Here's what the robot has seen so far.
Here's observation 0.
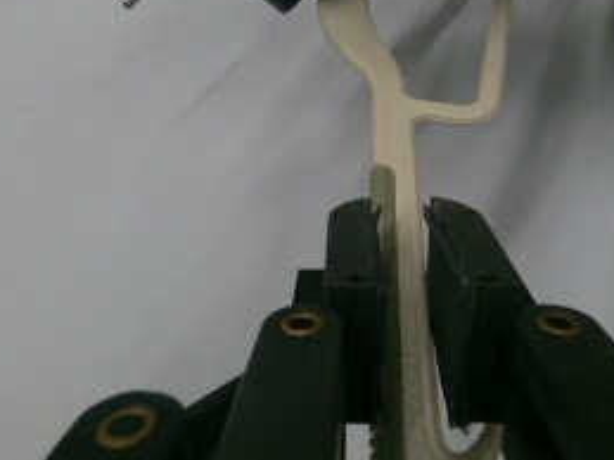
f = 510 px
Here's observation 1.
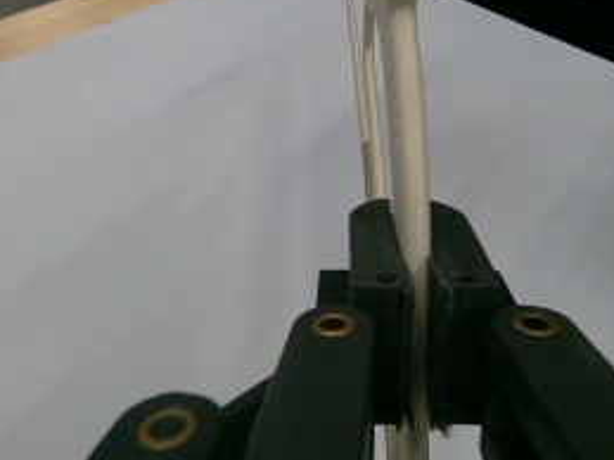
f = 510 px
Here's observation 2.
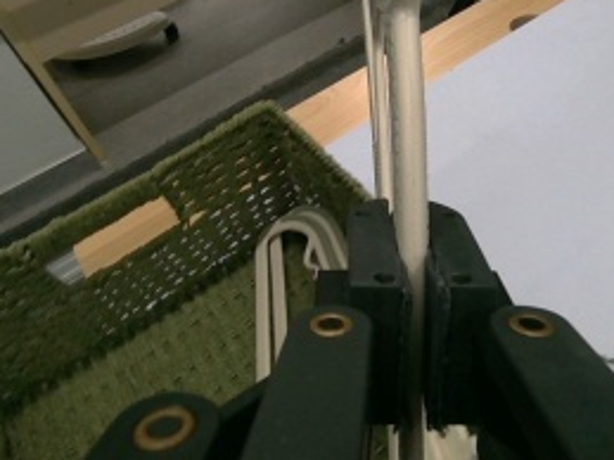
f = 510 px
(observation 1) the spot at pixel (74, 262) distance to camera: 271 mm
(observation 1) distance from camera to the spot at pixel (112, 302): 256 mm
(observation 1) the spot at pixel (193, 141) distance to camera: 333 mm
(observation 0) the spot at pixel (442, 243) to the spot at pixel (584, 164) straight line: 144 mm
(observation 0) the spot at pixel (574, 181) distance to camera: 194 mm
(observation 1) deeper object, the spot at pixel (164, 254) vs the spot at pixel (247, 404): The spot at pixel (164, 254)
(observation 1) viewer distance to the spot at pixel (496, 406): 74 mm
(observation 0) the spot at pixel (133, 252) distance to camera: 226 mm
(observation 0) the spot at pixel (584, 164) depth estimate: 197 mm
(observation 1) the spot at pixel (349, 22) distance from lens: 418 mm
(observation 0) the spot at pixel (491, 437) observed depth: 83 mm
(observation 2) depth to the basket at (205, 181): 349 mm
